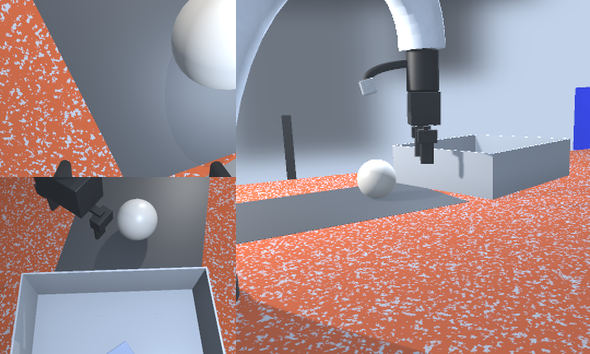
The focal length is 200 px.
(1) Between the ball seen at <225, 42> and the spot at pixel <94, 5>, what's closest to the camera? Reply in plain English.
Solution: The ball seen at <225, 42> is the nearer one.
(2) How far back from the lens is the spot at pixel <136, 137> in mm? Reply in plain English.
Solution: Roughly 210 mm.
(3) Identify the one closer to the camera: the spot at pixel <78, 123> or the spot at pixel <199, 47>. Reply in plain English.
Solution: Going with the spot at pixel <199, 47>.
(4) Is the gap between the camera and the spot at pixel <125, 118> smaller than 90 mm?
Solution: no
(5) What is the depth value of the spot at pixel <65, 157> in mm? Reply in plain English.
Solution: About 219 mm.
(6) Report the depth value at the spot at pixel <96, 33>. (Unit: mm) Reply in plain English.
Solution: 186 mm or so.
